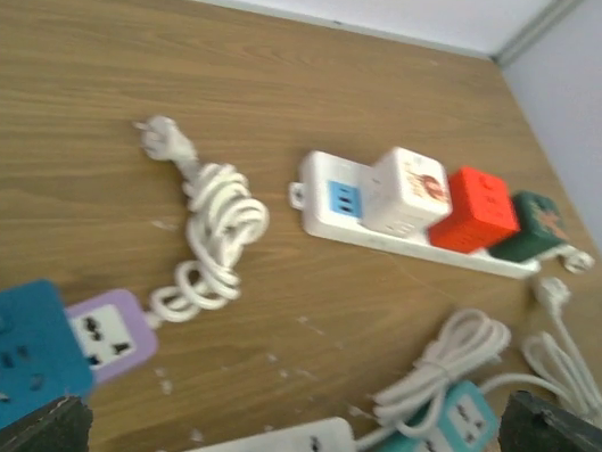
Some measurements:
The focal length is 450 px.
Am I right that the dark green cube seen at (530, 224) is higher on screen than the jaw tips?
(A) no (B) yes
(B)
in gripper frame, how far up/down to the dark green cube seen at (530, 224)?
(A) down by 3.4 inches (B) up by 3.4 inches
(A)
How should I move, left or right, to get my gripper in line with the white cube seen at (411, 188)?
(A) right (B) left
(A)
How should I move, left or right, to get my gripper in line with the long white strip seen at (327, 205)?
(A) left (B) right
(B)
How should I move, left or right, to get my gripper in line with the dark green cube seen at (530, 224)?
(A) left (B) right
(B)
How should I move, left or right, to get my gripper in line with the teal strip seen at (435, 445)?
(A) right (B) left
(A)
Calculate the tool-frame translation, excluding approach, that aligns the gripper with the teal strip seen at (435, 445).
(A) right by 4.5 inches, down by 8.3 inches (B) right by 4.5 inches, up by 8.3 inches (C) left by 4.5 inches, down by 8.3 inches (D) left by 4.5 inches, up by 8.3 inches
(A)
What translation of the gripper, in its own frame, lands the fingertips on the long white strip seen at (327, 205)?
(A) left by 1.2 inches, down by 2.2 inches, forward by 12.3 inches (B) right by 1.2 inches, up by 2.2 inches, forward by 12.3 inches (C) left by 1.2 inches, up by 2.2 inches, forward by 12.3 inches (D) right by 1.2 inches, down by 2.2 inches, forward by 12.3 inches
(D)
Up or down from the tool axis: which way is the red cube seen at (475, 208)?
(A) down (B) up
(A)
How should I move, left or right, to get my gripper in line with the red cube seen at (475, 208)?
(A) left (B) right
(B)
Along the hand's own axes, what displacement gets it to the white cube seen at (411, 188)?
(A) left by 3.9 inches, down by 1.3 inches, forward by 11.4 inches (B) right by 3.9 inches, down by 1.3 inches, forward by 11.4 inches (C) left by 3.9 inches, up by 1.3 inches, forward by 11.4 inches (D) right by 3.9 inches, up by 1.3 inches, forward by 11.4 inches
(B)
